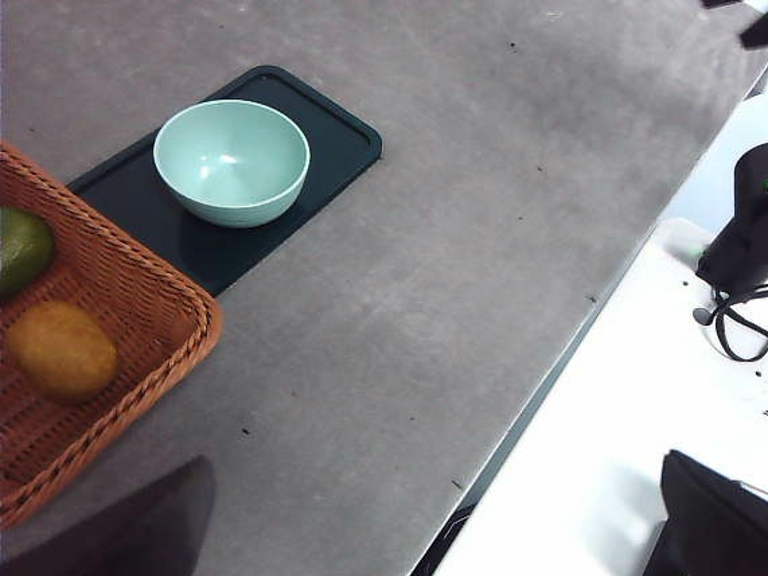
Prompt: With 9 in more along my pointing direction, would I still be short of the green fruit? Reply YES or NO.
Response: YES

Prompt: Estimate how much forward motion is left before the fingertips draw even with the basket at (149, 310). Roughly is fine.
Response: Around 12 in

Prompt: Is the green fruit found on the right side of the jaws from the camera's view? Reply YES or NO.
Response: NO

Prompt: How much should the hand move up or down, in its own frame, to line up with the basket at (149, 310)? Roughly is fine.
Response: Down by 3 in

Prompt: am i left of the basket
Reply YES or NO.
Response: NO

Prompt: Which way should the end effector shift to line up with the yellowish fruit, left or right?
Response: Left

